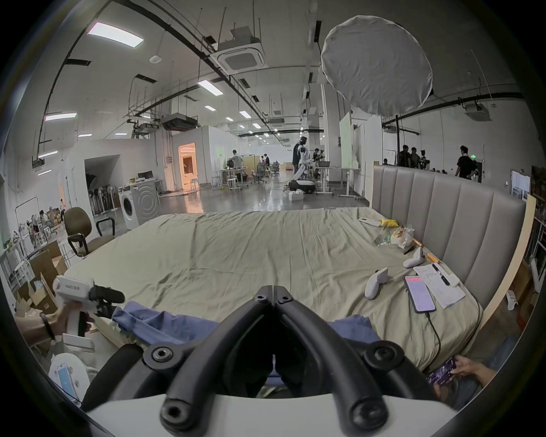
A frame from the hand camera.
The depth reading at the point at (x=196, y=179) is 6.75 m.
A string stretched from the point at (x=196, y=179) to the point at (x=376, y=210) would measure 7.36 m.
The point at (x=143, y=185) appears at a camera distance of 2.20 m.
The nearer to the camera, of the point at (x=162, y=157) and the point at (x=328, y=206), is the point at (x=328, y=206).
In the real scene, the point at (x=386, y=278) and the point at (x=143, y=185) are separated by 3.27 m, point to point.
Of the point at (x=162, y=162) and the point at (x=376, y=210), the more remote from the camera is the point at (x=162, y=162).
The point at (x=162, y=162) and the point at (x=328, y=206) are 7.56 m apart.
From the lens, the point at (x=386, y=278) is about 0.42 m away.
